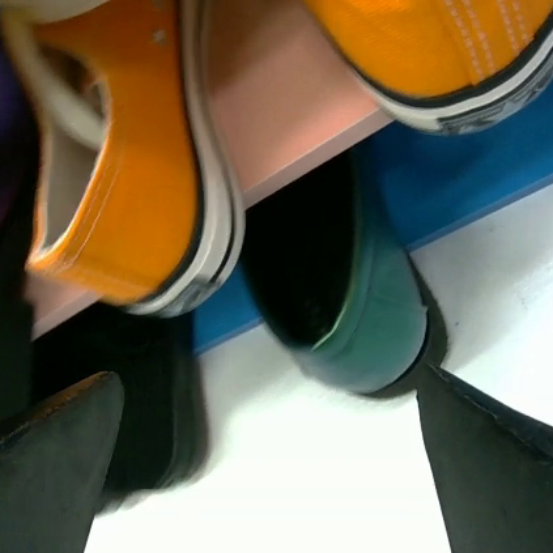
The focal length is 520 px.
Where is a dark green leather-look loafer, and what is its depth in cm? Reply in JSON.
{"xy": [337, 288], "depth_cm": 22.2}
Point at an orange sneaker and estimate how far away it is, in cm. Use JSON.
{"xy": [450, 66], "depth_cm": 13.6}
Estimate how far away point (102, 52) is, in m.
0.179
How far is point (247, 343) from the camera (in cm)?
37.6
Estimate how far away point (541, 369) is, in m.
0.274
